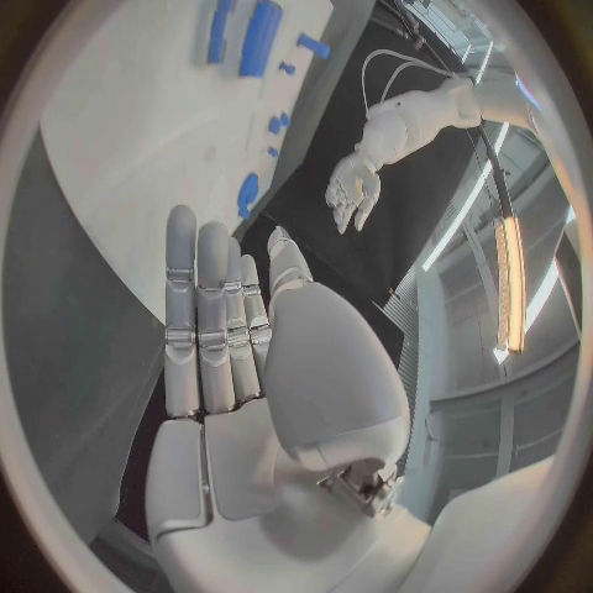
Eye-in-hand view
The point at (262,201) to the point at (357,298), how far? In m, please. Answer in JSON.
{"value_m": 0.897}
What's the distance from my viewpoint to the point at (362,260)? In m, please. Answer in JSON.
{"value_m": 1.118}
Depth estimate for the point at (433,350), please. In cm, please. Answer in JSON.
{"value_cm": 151.7}
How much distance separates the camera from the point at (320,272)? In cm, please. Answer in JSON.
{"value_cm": 106.0}
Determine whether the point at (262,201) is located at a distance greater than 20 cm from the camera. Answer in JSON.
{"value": true}
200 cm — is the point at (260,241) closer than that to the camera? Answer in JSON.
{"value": true}
